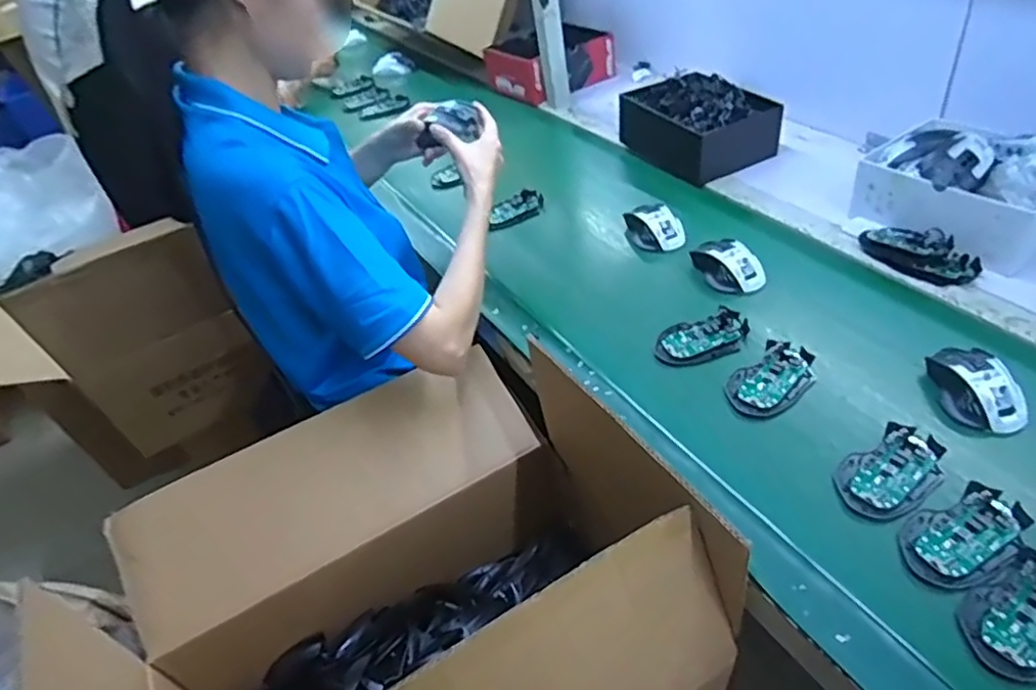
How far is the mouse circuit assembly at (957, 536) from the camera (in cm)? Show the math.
Edge pixels: (909, 570), (1021, 505)
Real size ≈ 11.2 cm
Apparent size = √((1021 − 909)² + (570 − 505)²) = 129 px
Focal length ≈ 640 px
Distance from the camera = focal length × real size ÷ apparent size = 640 × 11.2 ÷ 129 = 55.6 cm
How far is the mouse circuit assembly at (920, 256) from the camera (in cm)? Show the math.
Edge pixels: (862, 231), (982, 272)
Real size ≈ 16.3 cm
Apparent size = √((982 − 862)² + (272 − 231)²) = 127 px
Distance from the camera = focal length × real size ÷ apparent size = 640 × 16.3 ÷ 127 = 82.1 cm
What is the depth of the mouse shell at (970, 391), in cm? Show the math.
Edge pixels: (926, 357), (1027, 425)
Real size ≈ 12.4 cm
Apparent size = √((1027 − 926)² + (425 − 357)²) = 122 px
Distance from the camera = focal length × real size ÷ apparent size = 640 × 12.4 ÷ 122 = 65.0 cm
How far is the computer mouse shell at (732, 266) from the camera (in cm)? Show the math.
Edge pixels: (693, 266), (763, 266)
Real size ≈ 9.3 cm
Apparent size = 763 − 693 = 70 px
Distance from the camera = focal length × real size ÷ apparent size = 640 × 9.3 ÷ 70 = 85.0 cm
